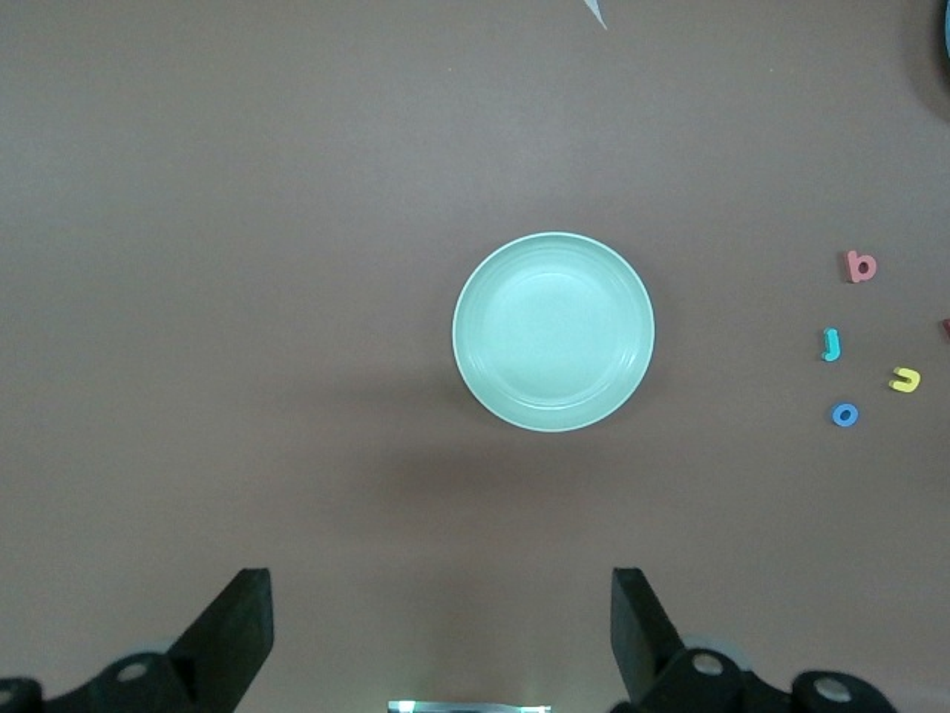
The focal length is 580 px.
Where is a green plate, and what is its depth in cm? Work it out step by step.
Position in the image: (552, 326)
Endpoints: (453, 332), (653, 332)
Size in pixels = 653 − 453 = 200 px
Real size ≈ 19.6 cm
Depth = focal length × real size / size in pixels = 580 × 19.6 / 200 = 56.8 cm
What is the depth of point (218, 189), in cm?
56.9
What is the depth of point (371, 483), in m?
0.625
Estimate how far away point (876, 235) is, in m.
0.562
